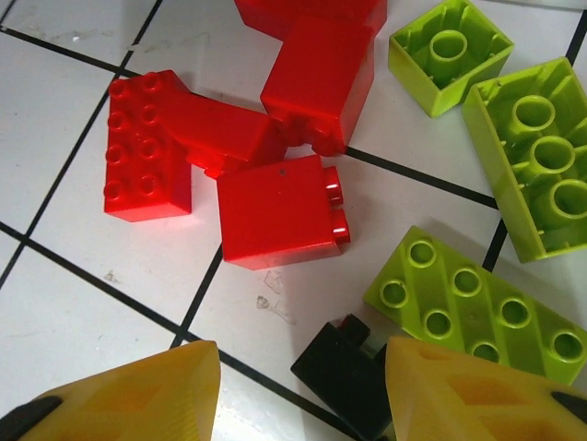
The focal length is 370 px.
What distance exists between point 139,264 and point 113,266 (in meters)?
0.013

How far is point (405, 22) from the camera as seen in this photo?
164 millimetres

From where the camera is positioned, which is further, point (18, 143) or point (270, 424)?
point (18, 143)

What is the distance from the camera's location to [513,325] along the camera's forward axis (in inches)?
4.30

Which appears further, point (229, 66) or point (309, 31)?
point (229, 66)

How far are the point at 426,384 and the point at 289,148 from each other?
11.7 centimetres

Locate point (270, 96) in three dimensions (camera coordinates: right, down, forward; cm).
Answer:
(-0.9, -4.6, 13.5)

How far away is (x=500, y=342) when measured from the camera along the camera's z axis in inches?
4.40

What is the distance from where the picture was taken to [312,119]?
13.3 centimetres

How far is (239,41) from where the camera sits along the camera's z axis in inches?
7.17

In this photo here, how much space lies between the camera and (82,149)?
187mm

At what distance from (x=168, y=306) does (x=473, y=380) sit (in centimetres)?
12.6

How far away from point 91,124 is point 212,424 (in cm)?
16.7

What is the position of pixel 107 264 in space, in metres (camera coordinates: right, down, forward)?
(-0.087, 0.020, 0.168)

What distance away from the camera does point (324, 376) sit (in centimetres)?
10.9

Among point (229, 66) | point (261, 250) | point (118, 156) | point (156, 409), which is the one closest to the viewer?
point (156, 409)

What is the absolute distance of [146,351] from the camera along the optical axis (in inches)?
6.09

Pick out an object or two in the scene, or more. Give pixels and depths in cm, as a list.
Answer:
- black lego [346, 368]: 10.8 cm
